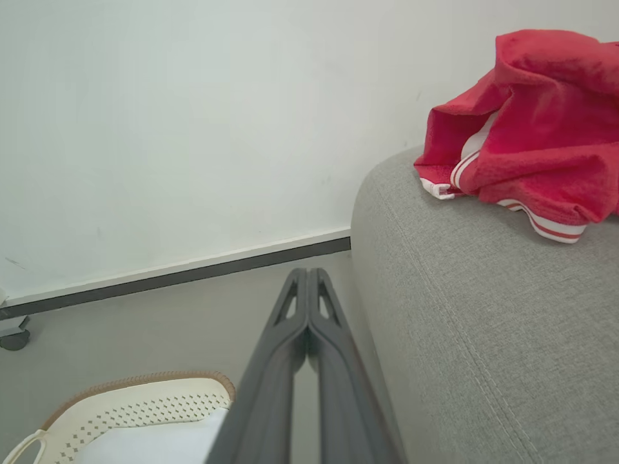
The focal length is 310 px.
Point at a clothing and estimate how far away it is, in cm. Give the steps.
Location: (564, 129)
Opposite edges: (569, 31), (569, 242)
Span in the image = 242 − 31 = 211 px
Physical span ≈ 14.9 cm
Distance from the camera = focal length × physical span / span in the image = 310 × 14.9 / 211 = 21.9 cm
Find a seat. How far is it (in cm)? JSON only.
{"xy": [512, 310], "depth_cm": 20.9}
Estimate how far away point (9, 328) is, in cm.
74.5
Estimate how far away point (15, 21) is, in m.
0.504
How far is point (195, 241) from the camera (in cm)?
79.5
